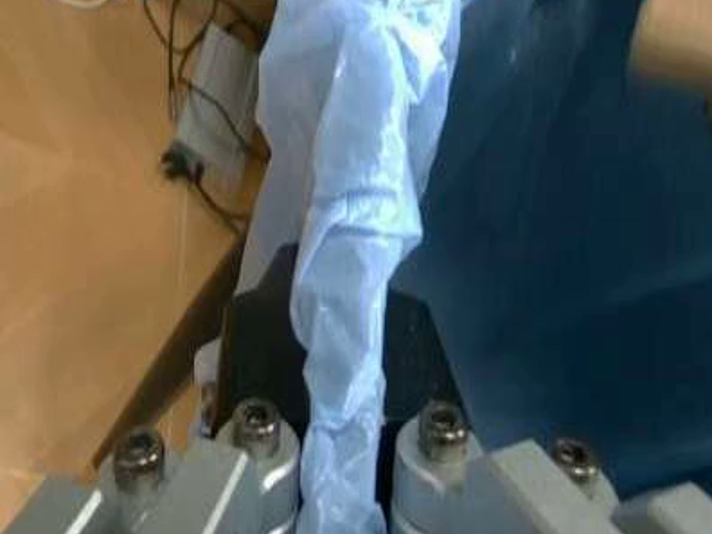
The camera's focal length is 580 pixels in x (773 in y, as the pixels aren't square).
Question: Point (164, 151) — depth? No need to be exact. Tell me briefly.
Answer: 41 inches from the camera.

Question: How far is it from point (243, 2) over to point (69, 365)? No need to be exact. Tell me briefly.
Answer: About 30 inches, straight-line.

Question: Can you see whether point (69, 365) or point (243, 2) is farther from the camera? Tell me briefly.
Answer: Point (243, 2) is farther.

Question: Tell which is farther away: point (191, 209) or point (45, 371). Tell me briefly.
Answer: Point (191, 209) is more distant.

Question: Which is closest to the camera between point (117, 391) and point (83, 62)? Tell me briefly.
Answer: Should be point (117, 391).

